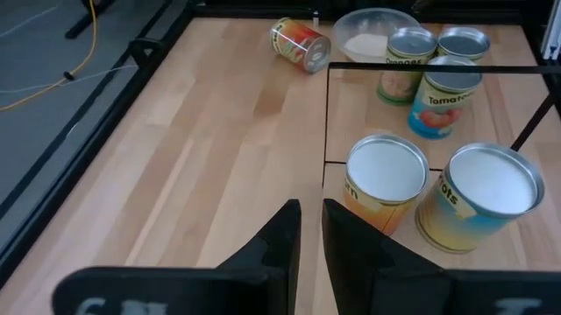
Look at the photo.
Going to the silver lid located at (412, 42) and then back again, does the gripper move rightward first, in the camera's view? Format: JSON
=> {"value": "yes"}
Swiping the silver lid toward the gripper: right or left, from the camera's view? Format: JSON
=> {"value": "left"}
